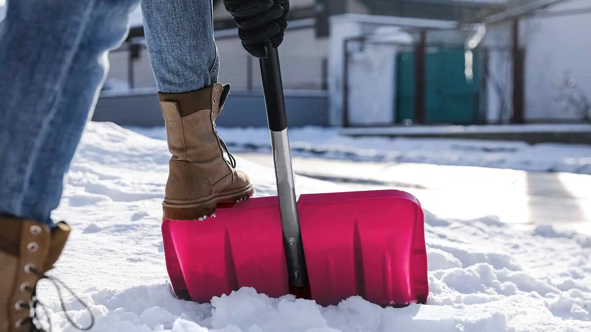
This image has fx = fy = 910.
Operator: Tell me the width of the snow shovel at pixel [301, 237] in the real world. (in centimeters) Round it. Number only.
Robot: 46
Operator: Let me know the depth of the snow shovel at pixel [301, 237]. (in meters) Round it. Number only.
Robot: 1.60
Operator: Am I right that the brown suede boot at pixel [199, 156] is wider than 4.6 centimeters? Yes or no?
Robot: yes
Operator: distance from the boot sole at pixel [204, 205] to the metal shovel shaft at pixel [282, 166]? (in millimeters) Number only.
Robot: 160
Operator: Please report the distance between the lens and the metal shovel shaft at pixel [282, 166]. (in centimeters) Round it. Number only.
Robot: 157
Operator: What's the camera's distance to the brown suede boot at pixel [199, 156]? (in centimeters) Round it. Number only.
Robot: 162
